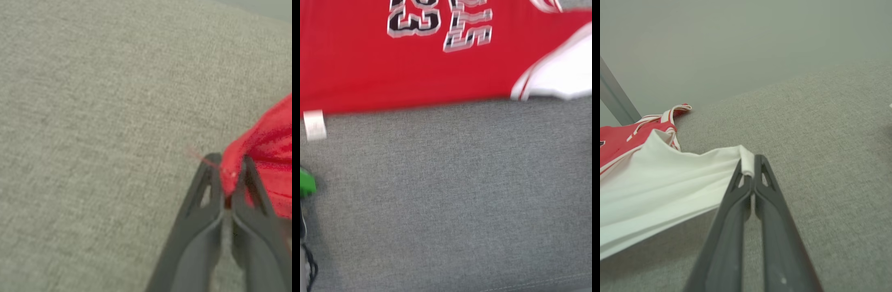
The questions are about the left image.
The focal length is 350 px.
Pixel (x=133, y=65) sits deeper in the scene than pixel (x=161, y=183), by 48 mm.
Of the two, pixel (x=110, y=39) and pixel (x=139, y=158), the farther is pixel (x=110, y=39).
From where the picture was taken, pixel (x=83, y=105) is about 149 mm away.
Measured from the camera, the farther of pixel (x=46, y=232) and pixel (x=90, y=91) is pixel (x=90, y=91).
